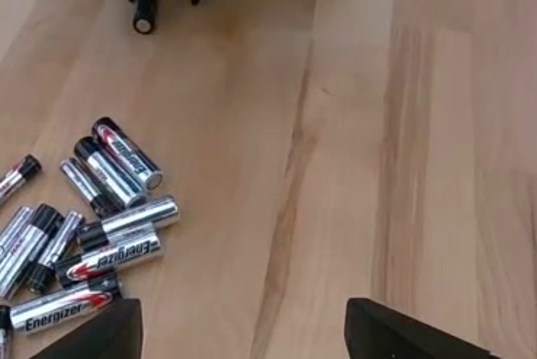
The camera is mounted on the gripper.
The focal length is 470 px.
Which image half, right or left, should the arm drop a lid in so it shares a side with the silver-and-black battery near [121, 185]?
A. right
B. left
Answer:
B
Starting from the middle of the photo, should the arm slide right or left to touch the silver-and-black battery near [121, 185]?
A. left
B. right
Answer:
A
